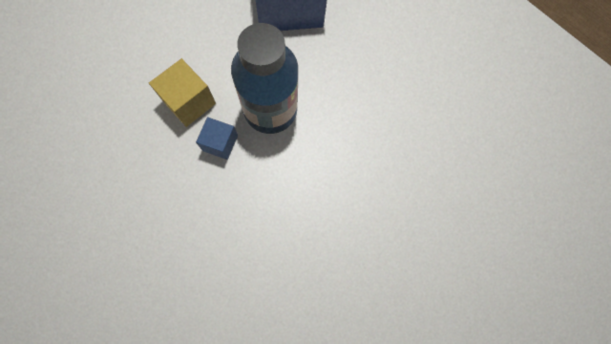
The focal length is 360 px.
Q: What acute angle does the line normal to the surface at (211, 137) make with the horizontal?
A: Approx. 90 deg.
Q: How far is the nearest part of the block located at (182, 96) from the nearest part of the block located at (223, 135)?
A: Approx. 1.5 cm.
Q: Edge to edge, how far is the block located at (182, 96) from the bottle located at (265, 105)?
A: Approx. 2.4 cm.
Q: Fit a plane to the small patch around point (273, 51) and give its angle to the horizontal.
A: Approx. 0 deg.
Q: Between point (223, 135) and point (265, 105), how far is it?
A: Approx. 5.0 cm.
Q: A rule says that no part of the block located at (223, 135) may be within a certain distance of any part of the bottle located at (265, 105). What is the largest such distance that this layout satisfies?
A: Approx. 1.4 cm.
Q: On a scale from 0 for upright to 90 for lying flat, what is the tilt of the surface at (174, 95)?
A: Approx. 90 deg.
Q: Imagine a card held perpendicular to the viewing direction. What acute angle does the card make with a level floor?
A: Approx. 14 deg.
